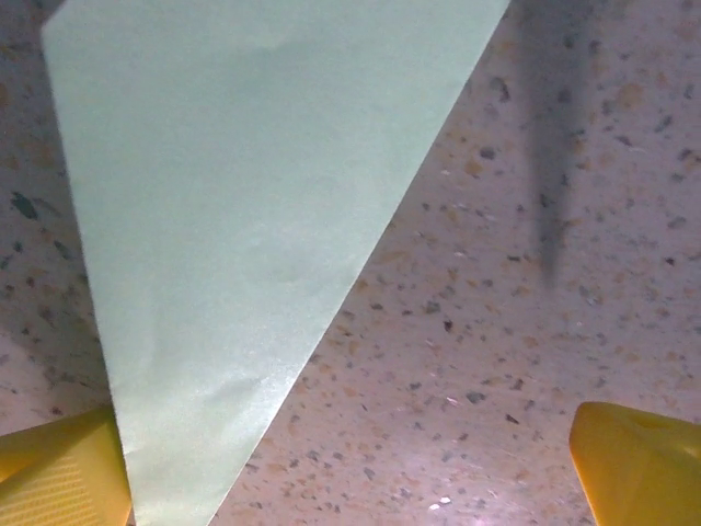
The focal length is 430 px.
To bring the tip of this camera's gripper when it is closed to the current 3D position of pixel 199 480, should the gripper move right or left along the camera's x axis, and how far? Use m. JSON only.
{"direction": "left", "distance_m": 0.037}

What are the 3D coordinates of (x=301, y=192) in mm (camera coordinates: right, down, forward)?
(-9, -13, 76)

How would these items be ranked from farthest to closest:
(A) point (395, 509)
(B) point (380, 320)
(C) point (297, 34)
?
(A) point (395, 509) → (B) point (380, 320) → (C) point (297, 34)

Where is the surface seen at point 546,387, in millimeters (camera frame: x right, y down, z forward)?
(45, 28, 98)

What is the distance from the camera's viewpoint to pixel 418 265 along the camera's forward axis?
84mm

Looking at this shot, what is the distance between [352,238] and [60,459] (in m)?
0.061

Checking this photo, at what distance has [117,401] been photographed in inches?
3.56

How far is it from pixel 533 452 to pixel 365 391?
0.048 meters

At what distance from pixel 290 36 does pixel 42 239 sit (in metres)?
0.057

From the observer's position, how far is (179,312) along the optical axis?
0.275 feet

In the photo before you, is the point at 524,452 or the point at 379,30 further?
the point at 524,452

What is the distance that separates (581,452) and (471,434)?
0.077 feet

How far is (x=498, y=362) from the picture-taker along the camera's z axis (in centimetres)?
9.4

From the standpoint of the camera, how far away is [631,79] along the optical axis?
2.87 inches

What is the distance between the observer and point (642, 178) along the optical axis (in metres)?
0.080

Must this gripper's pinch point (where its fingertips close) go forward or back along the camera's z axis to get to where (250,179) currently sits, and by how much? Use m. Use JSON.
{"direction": "back", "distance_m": 0.018}

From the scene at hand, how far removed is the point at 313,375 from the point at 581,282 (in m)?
0.059

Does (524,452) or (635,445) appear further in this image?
(524,452)

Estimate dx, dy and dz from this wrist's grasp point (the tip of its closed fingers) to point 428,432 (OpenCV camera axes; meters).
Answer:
(0.017, 0.004, 0.008)

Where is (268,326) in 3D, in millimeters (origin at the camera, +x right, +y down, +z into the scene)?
(-17, 12, 87)

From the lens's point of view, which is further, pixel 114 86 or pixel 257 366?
pixel 257 366

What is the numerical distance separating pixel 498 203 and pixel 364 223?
0.025 meters

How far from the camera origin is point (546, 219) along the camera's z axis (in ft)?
0.269

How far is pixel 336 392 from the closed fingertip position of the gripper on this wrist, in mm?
9

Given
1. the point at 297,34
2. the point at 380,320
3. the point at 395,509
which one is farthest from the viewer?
the point at 395,509

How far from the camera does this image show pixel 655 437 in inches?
2.84

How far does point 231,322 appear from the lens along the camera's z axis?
0.281 ft
